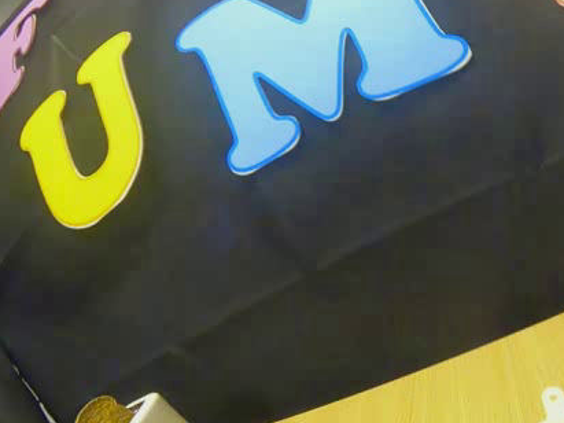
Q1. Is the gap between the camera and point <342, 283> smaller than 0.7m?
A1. yes

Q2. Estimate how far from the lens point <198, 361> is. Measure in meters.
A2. approximately 0.70m

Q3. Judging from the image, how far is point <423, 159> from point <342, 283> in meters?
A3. approximately 0.21m

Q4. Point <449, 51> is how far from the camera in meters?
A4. approximately 0.48m

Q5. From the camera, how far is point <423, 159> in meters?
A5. approximately 0.50m

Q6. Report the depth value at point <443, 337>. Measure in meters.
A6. approximately 0.52m

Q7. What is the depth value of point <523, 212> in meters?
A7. approximately 0.46m

